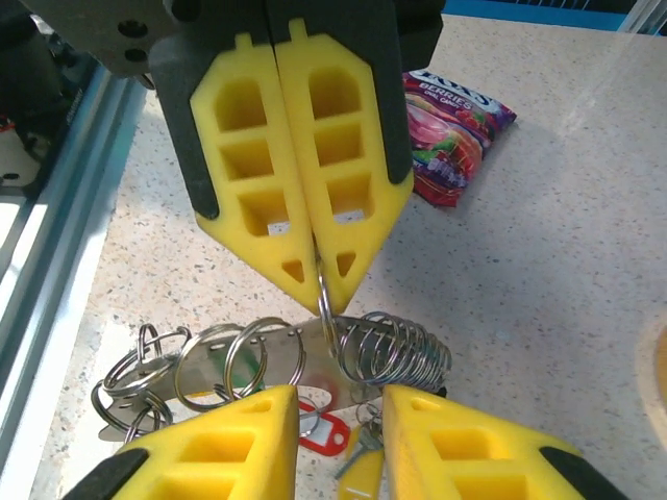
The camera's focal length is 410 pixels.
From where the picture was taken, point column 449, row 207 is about 34.9 centimeters away.
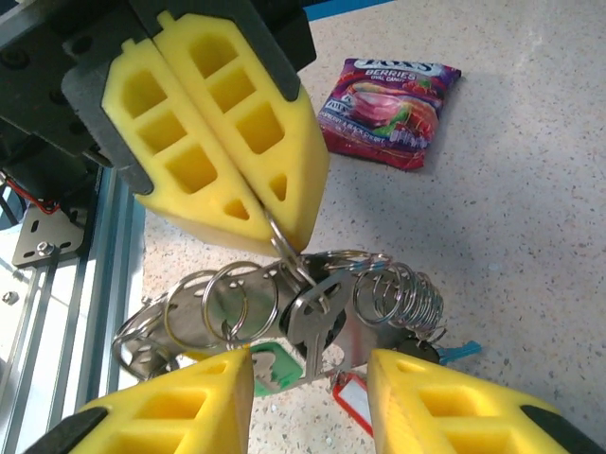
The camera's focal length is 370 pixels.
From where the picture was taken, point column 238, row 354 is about 8.6 centimeters away.
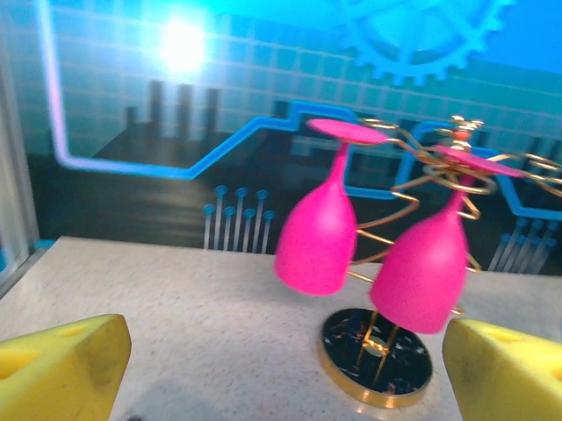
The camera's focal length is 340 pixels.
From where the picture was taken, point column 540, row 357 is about 7.0 centimeters away.
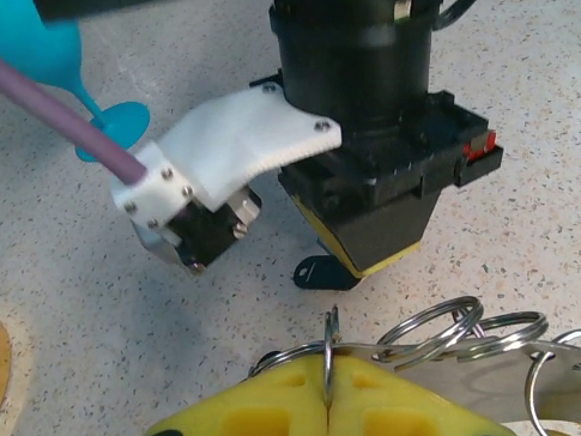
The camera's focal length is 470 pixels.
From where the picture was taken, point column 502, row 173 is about 27.6 centimeters away.
